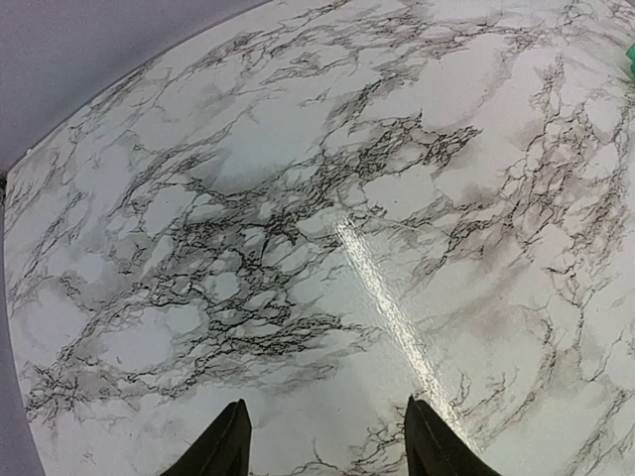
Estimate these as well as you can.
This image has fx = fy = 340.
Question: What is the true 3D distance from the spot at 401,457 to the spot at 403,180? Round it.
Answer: Around 0.21 m.

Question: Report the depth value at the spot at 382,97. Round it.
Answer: Around 0.29 m.

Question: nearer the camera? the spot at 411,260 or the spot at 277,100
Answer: The spot at 411,260.

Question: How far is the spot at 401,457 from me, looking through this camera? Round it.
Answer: Around 0.20 m.

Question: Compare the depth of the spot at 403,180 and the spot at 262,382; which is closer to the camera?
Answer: The spot at 262,382.

